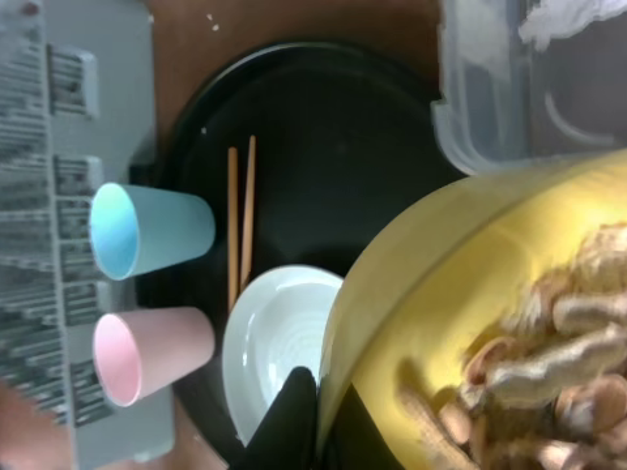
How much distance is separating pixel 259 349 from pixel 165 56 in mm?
305

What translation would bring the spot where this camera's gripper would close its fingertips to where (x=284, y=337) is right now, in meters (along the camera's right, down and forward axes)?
(-0.025, 0.049, 0.251)

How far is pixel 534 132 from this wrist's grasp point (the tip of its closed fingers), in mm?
191

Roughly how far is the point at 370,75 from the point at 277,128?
90mm

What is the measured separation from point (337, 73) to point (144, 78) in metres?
0.239

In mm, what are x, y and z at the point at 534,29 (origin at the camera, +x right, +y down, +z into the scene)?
(111, -103, 209)

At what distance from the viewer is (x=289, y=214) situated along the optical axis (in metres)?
0.335

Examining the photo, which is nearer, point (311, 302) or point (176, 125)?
point (311, 302)

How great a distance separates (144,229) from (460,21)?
25.8cm

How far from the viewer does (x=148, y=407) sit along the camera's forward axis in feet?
1.452

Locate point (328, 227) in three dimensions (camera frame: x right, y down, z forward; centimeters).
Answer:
(1.1, -0.5, 31.2)

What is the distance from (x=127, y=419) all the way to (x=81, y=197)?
0.224 meters

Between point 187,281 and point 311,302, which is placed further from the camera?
point 187,281

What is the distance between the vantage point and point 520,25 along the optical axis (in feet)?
0.701

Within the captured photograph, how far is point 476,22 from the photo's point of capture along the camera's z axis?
16.2 centimetres

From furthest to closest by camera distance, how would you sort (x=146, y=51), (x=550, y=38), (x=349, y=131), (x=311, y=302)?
(x=146, y=51) → (x=311, y=302) → (x=349, y=131) → (x=550, y=38)

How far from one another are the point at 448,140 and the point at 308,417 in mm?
111

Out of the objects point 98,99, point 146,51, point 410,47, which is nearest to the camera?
point 410,47

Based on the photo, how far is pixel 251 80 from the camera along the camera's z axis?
0.345m

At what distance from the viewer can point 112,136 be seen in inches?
16.15

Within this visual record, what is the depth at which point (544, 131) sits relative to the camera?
216 mm

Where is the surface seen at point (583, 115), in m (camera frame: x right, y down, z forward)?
(0.132, -0.059, 0.205)

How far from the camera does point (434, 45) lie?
0.841 feet

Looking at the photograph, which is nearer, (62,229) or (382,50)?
(382,50)

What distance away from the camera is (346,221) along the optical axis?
11.88 inches

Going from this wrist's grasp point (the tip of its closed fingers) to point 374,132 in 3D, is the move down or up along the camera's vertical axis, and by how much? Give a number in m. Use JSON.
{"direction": "up", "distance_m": 0.103}

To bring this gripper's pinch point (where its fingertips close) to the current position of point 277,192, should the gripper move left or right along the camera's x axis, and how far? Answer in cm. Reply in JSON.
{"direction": "left", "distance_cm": 2.9}
